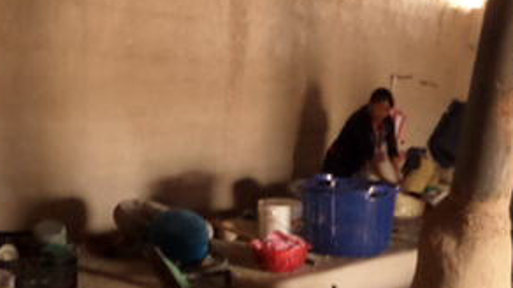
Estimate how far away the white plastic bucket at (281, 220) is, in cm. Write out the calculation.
Edges: (257, 217), (300, 217)
True size ≈ 22.9 cm
Size in the image = 300 - 257 = 43 px
Focal length ≈ 640 px
Distance from the camera = focal length · true size / size in the image = 640 · 22.9 / 43 = 340.8 cm
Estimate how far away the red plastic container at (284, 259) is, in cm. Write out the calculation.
Edges: (255, 257), (308, 253)
True size ≈ 25.1 cm
Size in the image = √((308 - 255)² + (257 - 253)²) = 53 px
Distance from the camera = focal length · true size / size in the image = 640 · 25.1 / 53 = 303.1 cm
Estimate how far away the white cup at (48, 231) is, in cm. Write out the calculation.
Edges: (31, 232), (67, 232)
True size ≈ 15.7 cm
Size in the image = 67 - 31 = 36 px
Distance from the camera = focal length · true size / size in the image = 640 · 15.7 / 36 = 279.1 cm
